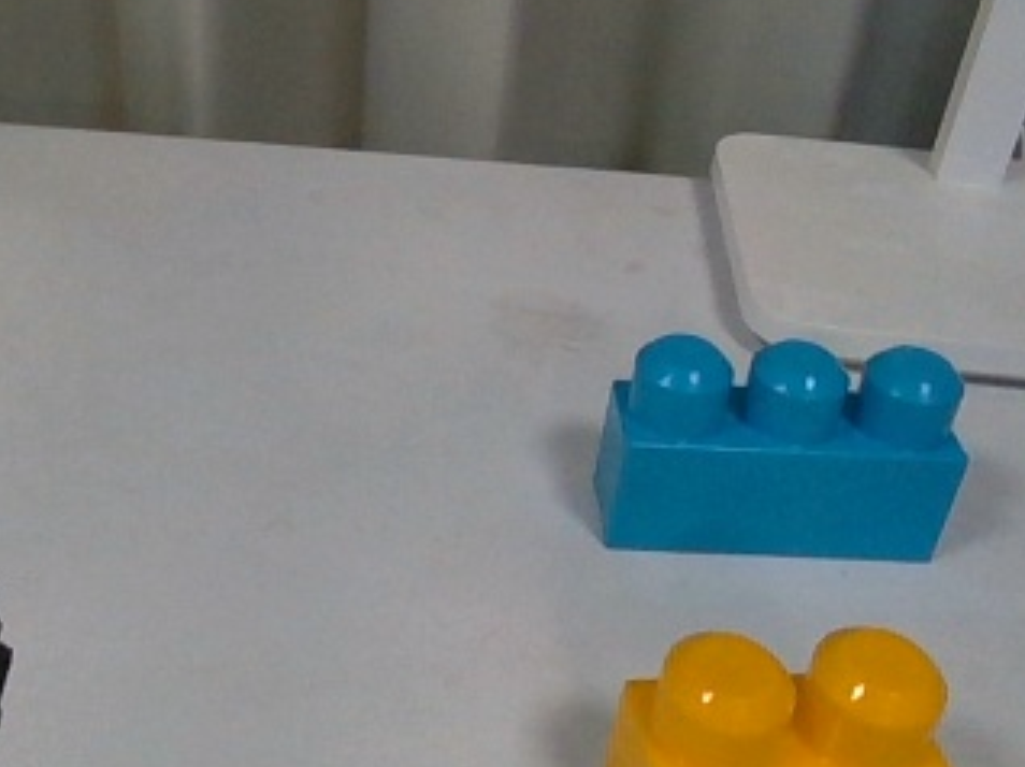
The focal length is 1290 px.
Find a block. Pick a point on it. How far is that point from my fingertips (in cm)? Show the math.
Where the fingertips would meet: at (529, 613), depth ≈ 10.2 cm
Block: at (797, 459), depth ≈ 35.4 cm
Forward = object depth − fingertip depth = 35.4 − 10.2 = 25.2 cm
Right of the fingertips ≈ 10.0 cm
Down from the fingertips ≈ 0.4 cm
Straight-line distance = √(forward² + right² + down²) = √(25.2² + 10.0² + 0.4²) = 27.1 cm
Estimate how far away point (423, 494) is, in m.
0.394
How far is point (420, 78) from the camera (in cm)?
63.1
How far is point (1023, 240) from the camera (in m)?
0.521
